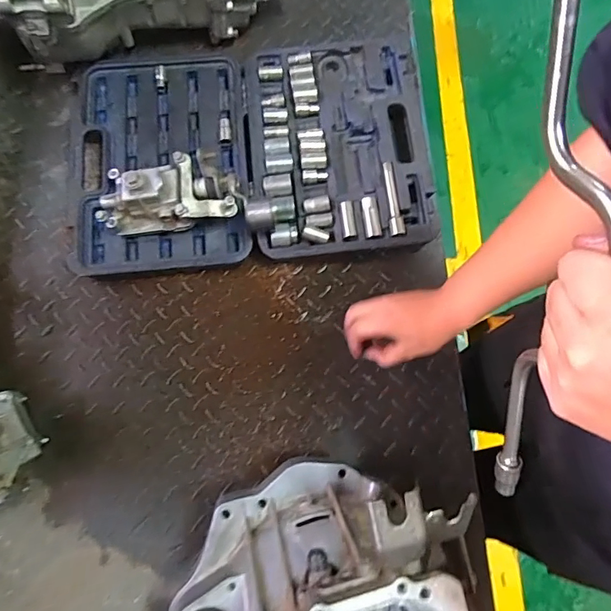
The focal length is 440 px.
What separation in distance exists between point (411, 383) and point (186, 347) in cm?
33.8

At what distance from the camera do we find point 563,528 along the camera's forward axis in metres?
0.53

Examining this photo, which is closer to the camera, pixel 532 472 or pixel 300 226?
pixel 532 472

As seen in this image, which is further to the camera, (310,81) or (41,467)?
(310,81)

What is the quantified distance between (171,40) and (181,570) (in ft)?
2.81

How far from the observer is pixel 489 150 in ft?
5.16

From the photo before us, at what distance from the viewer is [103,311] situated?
67.4 centimetres

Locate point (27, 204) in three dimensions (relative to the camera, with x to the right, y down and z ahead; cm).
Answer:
(-45.6, -16.6, 72.5)

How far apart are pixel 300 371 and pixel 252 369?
7.1 cm

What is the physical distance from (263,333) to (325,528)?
0.952 feet

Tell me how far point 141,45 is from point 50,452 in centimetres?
69.7

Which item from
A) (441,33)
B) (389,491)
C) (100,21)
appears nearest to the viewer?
(389,491)

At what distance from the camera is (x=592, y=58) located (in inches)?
13.49

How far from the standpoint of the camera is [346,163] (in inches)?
27.81

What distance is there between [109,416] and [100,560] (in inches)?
7.34

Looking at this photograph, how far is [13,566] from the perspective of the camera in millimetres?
581

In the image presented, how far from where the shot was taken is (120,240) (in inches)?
26.61

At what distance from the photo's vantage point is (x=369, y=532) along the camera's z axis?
1.545 feet

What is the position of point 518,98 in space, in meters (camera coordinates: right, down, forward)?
(0.773, -0.749, 1.599)

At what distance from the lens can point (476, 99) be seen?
1.61m

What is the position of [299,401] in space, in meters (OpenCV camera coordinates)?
(-0.009, 0.141, 0.647)

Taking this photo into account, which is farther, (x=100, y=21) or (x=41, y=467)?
(x=100, y=21)

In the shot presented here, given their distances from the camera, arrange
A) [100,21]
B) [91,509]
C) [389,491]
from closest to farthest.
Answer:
[389,491]
[91,509]
[100,21]
